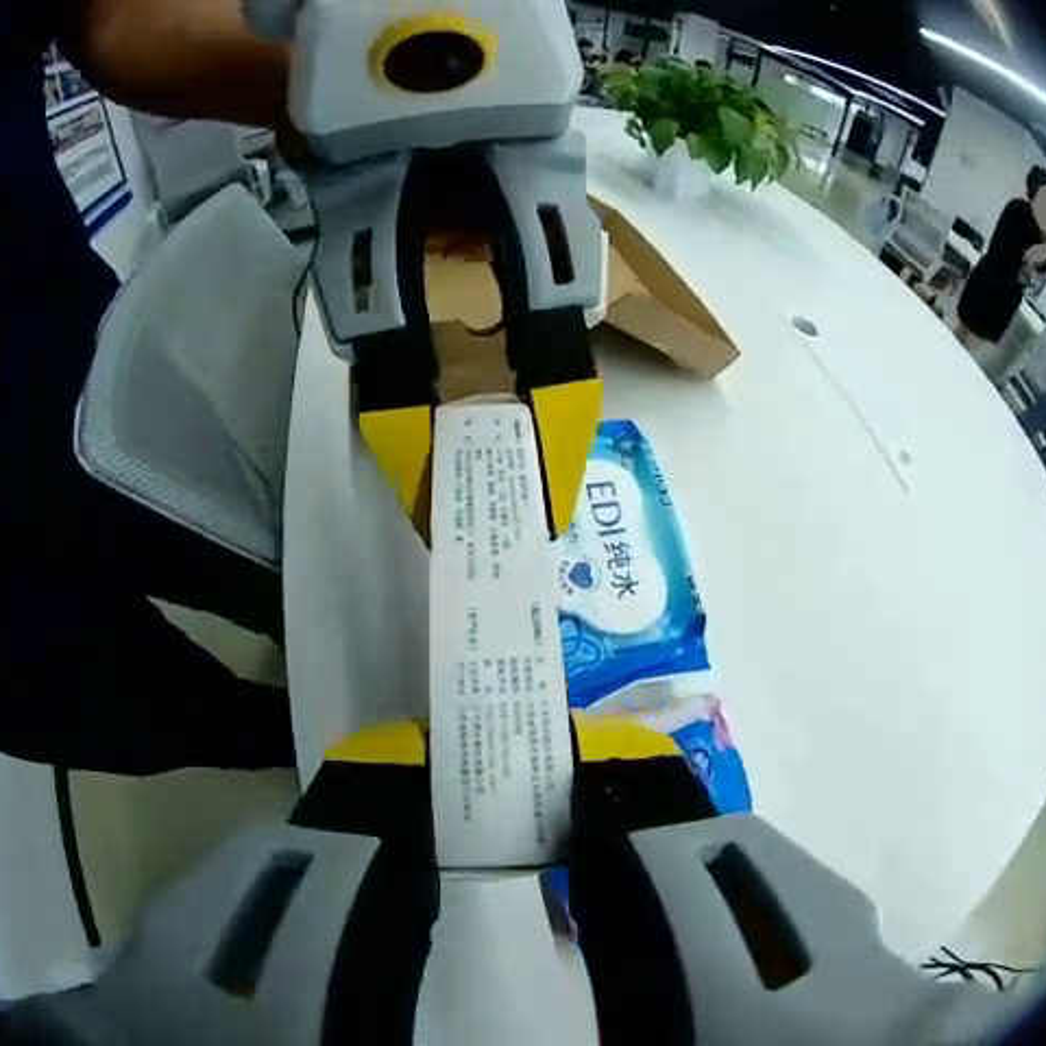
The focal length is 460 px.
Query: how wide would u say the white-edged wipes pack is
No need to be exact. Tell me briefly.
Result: 3 centimetres
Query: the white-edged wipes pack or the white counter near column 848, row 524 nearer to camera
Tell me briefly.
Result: Closer: the white-edged wipes pack
